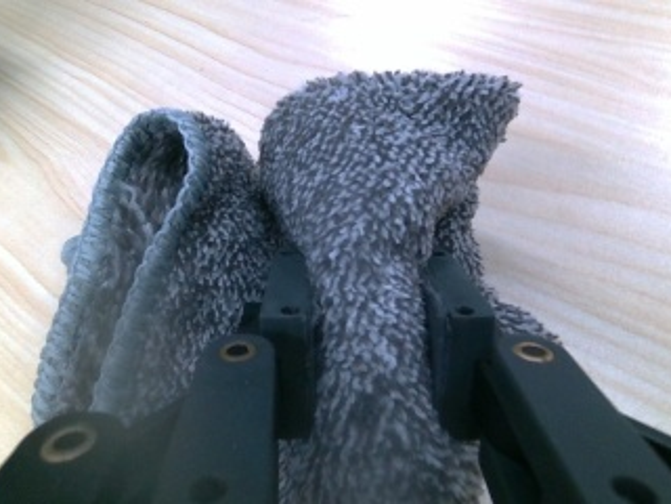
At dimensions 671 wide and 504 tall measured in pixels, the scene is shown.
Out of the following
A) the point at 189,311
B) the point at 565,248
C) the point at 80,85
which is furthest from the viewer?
the point at 80,85

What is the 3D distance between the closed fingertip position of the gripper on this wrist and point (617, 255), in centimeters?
8.5

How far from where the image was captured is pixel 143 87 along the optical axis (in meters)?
0.210

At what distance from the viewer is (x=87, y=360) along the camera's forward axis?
9.4cm

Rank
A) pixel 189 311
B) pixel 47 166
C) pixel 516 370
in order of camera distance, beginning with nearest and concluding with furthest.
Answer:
pixel 516 370
pixel 189 311
pixel 47 166

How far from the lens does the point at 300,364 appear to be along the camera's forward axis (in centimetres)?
7.3

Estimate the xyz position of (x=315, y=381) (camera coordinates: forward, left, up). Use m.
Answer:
(0.076, 0.003, -0.021)

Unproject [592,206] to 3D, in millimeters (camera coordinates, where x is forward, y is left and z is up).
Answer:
(149, -82, 15)

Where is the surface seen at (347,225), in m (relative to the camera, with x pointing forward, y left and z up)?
(0.083, -0.002, 0.005)

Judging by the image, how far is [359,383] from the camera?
0.072 m

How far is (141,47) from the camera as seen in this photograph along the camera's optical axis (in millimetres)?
225

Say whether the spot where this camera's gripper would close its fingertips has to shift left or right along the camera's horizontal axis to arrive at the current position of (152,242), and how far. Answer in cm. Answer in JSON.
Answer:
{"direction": "left", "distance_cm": 4.4}

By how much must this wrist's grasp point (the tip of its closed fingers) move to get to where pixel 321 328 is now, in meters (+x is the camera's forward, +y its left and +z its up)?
(-0.035, 0.007, -0.007)

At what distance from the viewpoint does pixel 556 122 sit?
0.166m

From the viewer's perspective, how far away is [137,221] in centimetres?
10.3

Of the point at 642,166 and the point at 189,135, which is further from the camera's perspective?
the point at 642,166

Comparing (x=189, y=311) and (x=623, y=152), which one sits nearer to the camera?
(x=189, y=311)

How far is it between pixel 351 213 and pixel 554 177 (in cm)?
10.3

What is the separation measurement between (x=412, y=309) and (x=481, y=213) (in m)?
0.086

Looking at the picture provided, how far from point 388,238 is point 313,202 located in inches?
0.67

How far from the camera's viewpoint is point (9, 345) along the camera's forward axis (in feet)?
0.504

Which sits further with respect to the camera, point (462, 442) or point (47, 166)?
point (47, 166)

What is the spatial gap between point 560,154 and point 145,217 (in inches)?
5.39

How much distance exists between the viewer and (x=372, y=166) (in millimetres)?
87

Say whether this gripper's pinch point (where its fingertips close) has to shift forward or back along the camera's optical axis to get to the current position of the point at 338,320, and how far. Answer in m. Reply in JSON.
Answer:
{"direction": "back", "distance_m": 0.036}
